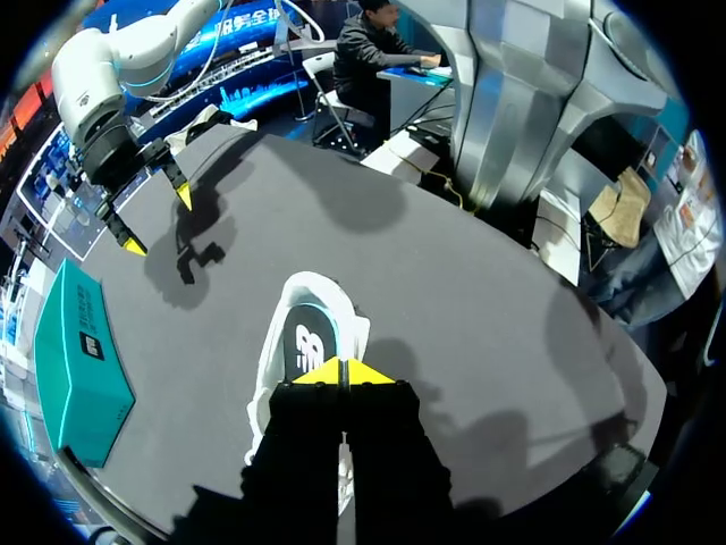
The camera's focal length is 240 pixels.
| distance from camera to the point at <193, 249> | 0.37 meters |
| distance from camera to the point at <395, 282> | 0.31 meters |
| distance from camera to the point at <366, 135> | 1.63 meters |
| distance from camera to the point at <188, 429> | 0.22 meters |
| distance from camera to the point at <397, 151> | 0.78 meters |
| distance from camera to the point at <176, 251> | 0.37 meters |
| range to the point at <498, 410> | 0.22 meters |
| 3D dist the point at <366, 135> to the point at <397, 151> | 1.05 meters |
